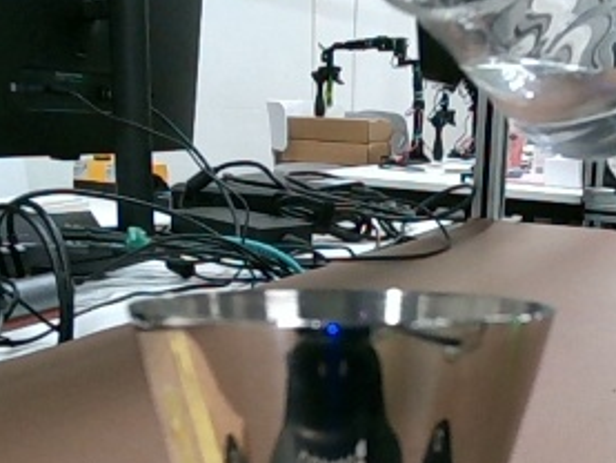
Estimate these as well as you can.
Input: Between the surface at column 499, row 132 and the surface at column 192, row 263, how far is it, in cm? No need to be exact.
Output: Roughly 58 cm.
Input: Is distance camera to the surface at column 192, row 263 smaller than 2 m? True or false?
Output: true
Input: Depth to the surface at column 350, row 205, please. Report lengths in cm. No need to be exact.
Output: Roughly 117 cm.
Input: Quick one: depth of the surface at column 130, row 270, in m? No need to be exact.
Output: I'd say 0.88 m.
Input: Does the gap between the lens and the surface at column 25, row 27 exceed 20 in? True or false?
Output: true
